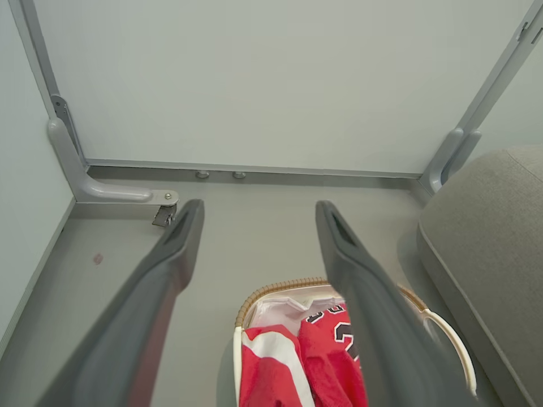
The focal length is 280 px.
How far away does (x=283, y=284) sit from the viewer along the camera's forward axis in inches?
16.06

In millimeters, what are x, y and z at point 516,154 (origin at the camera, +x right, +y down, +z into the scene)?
(413, -84, 472)

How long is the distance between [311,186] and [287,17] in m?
0.456

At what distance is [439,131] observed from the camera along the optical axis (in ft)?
2.438

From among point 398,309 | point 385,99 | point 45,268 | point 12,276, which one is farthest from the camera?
point 385,99

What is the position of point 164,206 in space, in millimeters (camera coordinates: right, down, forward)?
(-231, 5, 583)

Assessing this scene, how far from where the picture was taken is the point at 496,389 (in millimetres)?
456

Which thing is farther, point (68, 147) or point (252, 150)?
point (252, 150)

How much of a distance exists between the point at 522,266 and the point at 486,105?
48.8cm

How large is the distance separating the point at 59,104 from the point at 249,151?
0.420 meters

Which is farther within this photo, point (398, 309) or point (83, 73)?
point (83, 73)

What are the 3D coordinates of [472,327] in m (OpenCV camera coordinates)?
(0.348, 0.215, 0.492)

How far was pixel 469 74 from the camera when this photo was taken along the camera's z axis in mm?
641

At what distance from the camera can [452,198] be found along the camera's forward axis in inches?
21.09

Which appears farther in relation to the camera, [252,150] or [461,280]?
[252,150]

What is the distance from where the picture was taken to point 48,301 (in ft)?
1.512

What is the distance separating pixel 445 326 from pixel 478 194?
0.236 metres

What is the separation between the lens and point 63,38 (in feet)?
1.451

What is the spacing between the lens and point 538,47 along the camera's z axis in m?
0.617

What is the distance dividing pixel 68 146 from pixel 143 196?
16.9 cm

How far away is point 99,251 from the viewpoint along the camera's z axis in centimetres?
54.9

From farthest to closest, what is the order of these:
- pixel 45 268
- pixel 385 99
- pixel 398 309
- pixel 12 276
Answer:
pixel 385 99, pixel 45 268, pixel 12 276, pixel 398 309

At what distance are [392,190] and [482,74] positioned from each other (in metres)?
0.371
